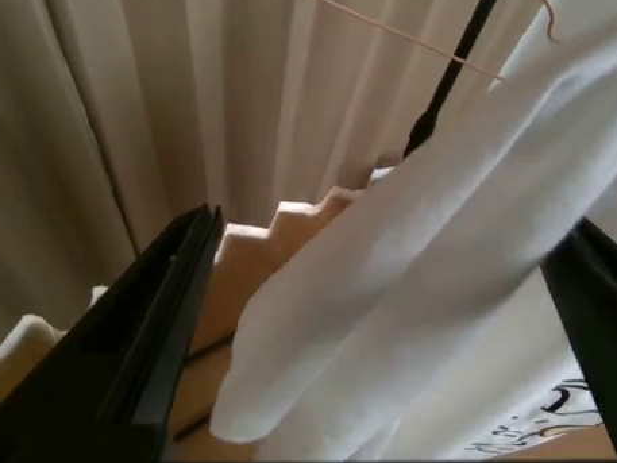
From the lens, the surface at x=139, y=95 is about 78 centimetres away.
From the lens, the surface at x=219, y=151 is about 101 centimetres away.
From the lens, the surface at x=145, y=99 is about 79 centimetres away.
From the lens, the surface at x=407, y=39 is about 104 centimetres away.
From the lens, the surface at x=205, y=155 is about 99 centimetres away.
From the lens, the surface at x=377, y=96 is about 117 centimetres away.
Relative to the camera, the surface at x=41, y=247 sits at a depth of 96 centimetres.
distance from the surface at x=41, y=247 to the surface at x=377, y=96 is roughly 87 centimetres
